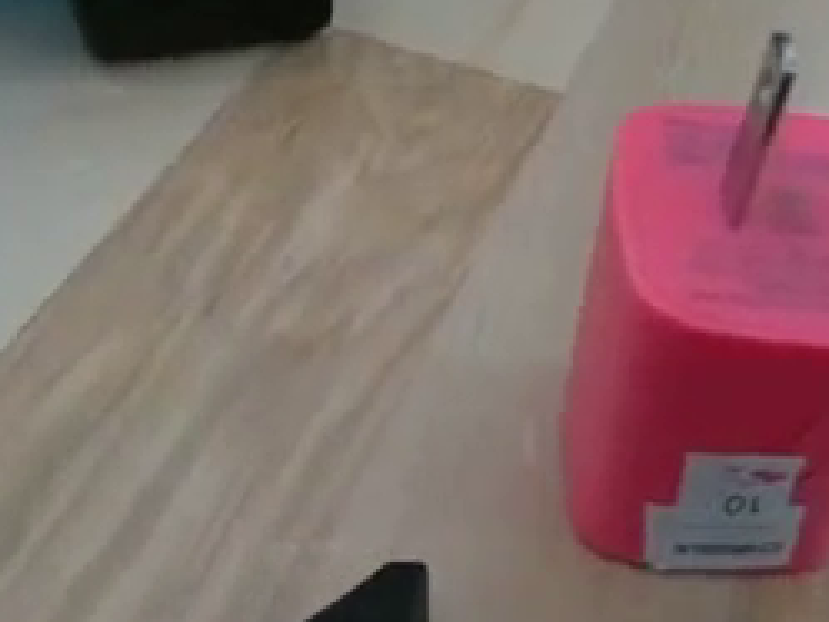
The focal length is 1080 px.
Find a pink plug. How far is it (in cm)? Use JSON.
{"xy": [780, 327], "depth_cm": 9.1}
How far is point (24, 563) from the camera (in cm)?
10.6
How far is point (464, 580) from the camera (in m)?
0.113
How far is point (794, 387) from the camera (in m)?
0.095
